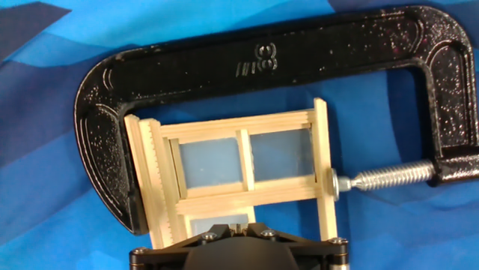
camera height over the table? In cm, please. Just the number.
26.5
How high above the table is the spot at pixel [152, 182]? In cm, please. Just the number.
2.2
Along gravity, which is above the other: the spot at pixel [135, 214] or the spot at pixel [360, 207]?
spot at pixel [135, 214]
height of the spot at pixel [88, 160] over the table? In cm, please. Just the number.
1.9
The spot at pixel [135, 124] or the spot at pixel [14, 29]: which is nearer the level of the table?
spot at pixel [14, 29]
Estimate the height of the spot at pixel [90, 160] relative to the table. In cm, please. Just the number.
1.8
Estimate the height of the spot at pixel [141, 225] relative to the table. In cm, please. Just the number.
3.2
